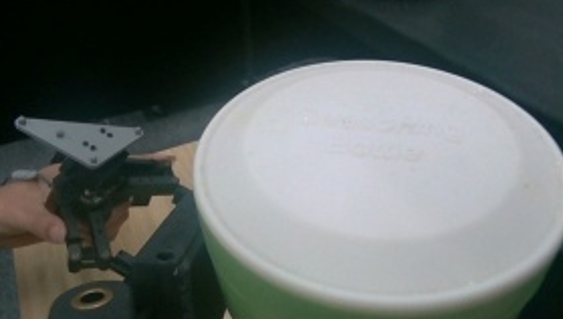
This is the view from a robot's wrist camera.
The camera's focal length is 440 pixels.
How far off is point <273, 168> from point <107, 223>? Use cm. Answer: 37.2
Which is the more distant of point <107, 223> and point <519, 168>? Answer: point <107, 223>
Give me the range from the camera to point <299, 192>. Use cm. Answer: 6.5
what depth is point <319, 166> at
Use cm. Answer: 6.9
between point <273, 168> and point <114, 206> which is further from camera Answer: point <114, 206>
